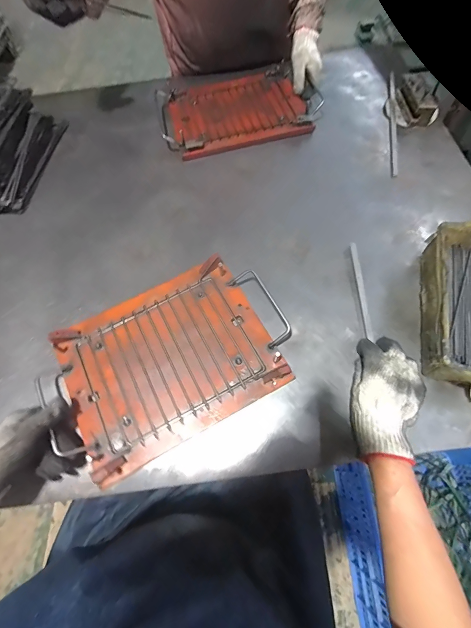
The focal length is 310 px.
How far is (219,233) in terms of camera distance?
0.593 metres

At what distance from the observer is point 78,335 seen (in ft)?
1.654

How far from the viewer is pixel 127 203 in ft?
2.059

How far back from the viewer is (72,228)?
1.998 ft

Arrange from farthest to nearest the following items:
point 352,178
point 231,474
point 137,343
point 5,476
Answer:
1. point 352,178
2. point 137,343
3. point 231,474
4. point 5,476

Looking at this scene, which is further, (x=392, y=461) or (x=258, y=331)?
(x=258, y=331)

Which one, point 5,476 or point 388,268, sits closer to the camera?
point 5,476

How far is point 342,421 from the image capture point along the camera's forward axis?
0.446 metres

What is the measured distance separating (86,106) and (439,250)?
90.0cm

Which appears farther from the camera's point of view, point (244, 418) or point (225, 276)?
point (225, 276)

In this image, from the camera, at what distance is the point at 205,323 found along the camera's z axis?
50.5 cm

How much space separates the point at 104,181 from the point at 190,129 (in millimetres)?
236

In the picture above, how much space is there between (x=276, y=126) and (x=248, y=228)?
28.6cm

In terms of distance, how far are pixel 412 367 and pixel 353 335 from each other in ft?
0.322

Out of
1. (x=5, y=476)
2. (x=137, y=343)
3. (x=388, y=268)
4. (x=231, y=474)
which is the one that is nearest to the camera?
(x=5, y=476)

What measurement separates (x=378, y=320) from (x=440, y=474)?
79.9 cm

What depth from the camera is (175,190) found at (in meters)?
0.631

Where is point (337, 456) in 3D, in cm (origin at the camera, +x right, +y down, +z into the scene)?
(14.1, 19.7, 43.4)

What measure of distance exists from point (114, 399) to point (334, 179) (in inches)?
22.58

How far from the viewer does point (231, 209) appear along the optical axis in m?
0.608

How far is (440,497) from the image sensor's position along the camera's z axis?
3.170 ft

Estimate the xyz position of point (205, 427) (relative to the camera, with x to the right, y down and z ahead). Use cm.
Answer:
(-4.3, 16.1, 44.7)

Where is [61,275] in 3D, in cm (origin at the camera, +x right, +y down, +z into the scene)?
(-31.8, -6.9, 57.3)
